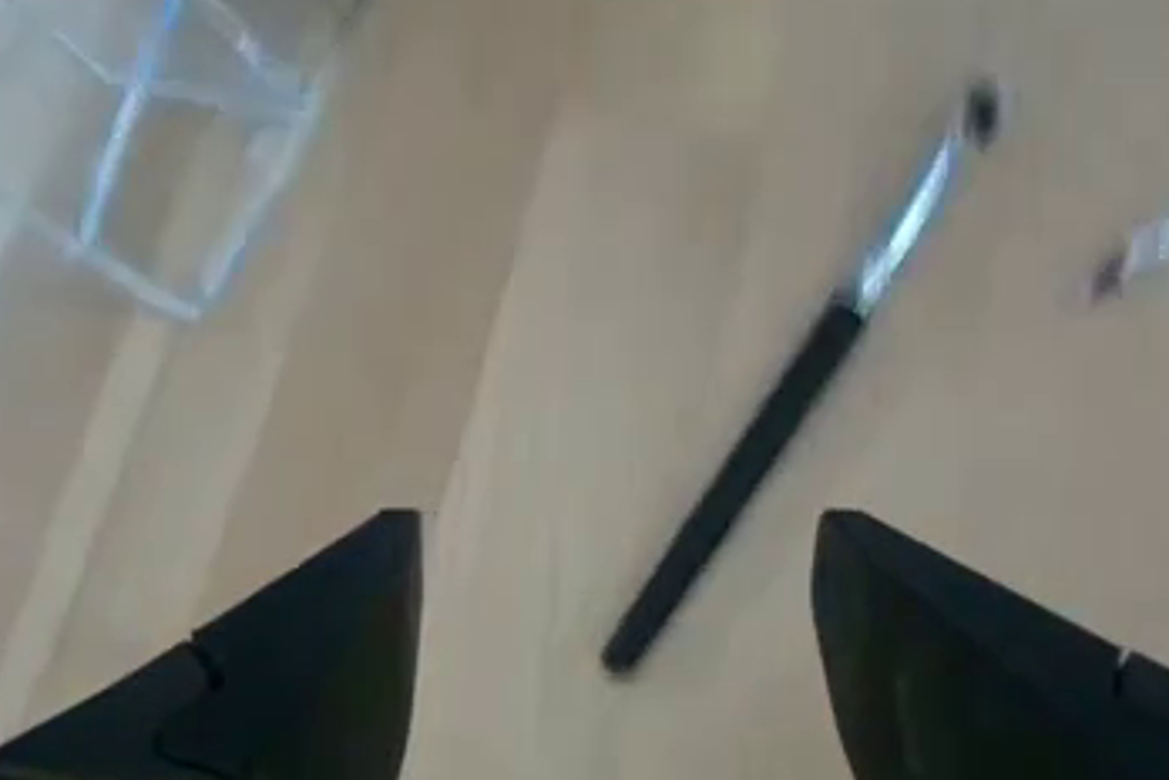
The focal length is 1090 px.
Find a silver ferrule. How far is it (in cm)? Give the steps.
Location: (972, 126)
Opposite edges: (850, 303), (993, 96)
Size in pixels = √((993 − 850)² + (303 − 96)²) = 252 px
Physical size ≈ 5.0 cm
Depth = focal length × physical size / size in pixels = 1090 × 5.0 / 252 = 21.6 cm
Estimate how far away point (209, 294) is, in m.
0.254
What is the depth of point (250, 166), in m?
0.262
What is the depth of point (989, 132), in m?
0.207
